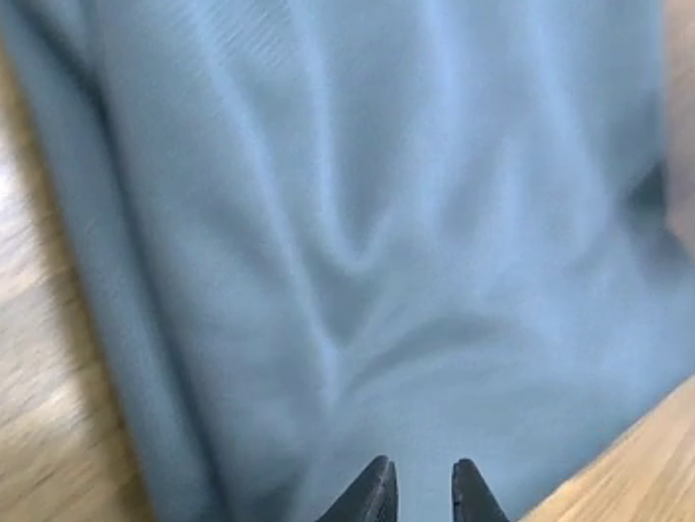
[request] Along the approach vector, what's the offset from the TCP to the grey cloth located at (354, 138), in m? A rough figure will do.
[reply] Around 0.09 m to go.
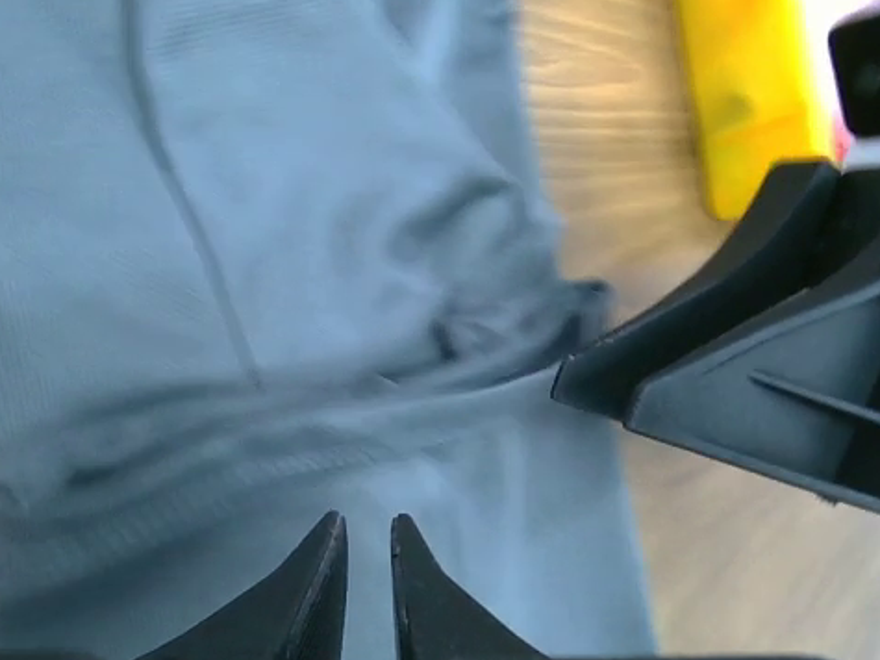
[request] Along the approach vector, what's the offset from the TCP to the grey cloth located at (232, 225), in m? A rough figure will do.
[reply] Around 0.09 m to go.
